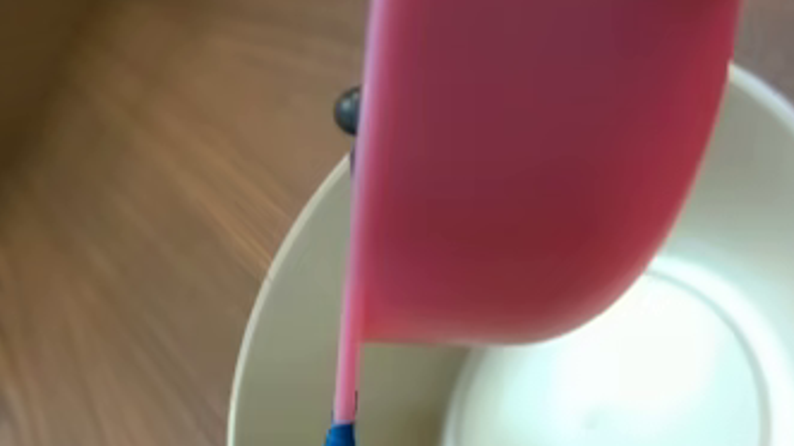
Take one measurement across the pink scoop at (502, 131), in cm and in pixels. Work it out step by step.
True size ≈ 3.7 cm
Opposite edges: (359, 119), (704, 148)
Size in the image = √((704 - 359)² + (148 - 119)²) = 346 px
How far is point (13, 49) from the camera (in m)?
0.805
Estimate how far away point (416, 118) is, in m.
0.076
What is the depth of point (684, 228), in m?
0.212
